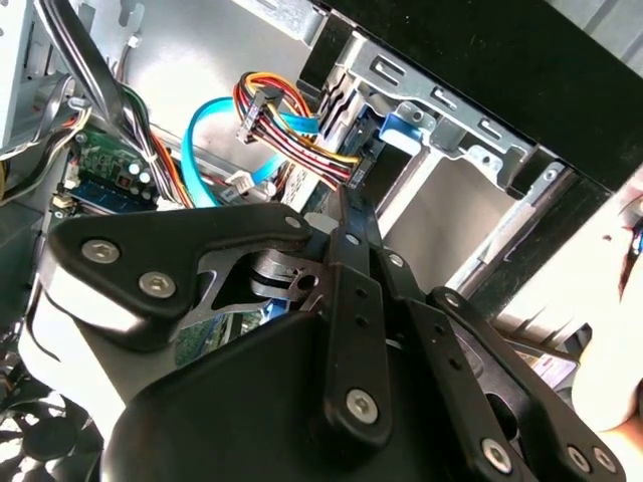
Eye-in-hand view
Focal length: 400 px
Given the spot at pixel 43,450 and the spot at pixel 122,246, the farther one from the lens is the spot at pixel 43,450.
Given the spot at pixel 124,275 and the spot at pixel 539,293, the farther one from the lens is the spot at pixel 539,293.
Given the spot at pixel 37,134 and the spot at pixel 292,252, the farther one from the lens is the spot at pixel 37,134.
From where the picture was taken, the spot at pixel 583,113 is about 0.140 metres away.
